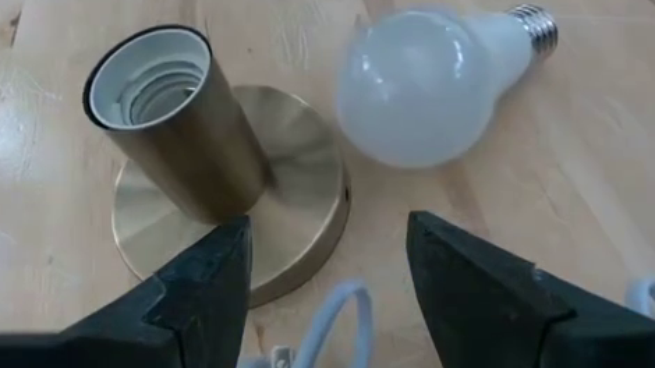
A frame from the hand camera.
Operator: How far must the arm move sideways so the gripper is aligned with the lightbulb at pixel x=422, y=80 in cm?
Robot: The off-center distance of the lightbulb at pixel x=422, y=80 from the gripper centerline is 3.2 cm to the right.
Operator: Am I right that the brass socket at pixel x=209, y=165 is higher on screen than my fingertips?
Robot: Yes.
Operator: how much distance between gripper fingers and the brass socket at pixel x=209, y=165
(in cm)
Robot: The brass socket at pixel x=209, y=165 is located 5.1 cm from the end effector's fingertips.
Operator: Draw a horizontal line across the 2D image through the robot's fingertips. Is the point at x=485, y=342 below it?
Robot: Yes.
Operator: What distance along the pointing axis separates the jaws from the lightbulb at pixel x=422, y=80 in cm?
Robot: In the pointing direction, the distance still to close between the jaws and the lightbulb at pixel x=422, y=80 is 5.4 cm.
